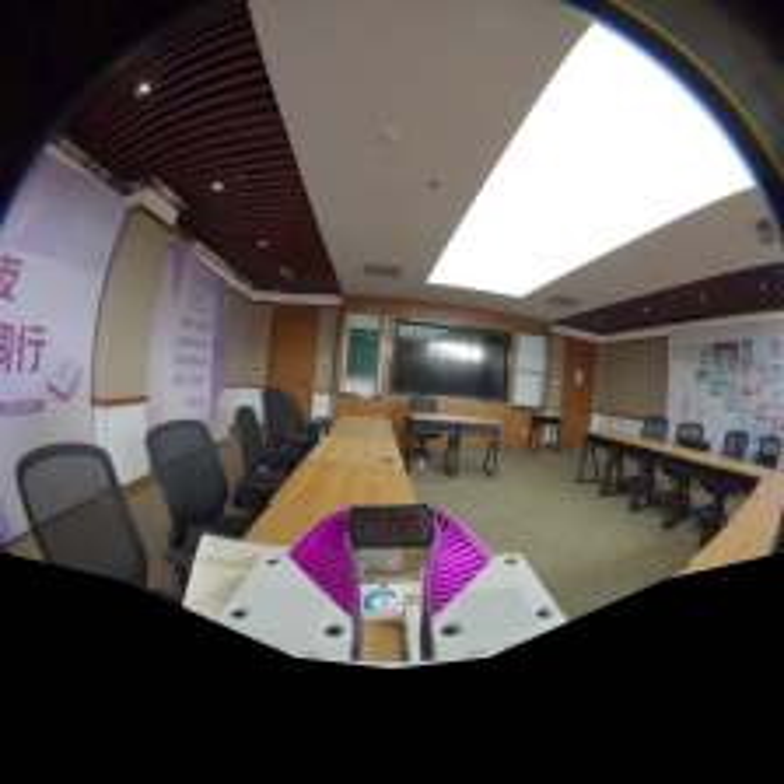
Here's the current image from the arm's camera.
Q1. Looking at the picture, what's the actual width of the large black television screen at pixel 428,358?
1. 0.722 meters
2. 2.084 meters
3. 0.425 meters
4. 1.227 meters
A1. 4

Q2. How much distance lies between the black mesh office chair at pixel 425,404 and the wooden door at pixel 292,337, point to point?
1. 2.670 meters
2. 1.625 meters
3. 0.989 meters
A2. 1

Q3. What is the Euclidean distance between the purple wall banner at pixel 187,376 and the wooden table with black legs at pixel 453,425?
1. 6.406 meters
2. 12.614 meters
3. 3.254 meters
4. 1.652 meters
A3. 3

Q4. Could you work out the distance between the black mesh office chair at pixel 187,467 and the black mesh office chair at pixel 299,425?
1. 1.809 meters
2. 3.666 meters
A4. 1

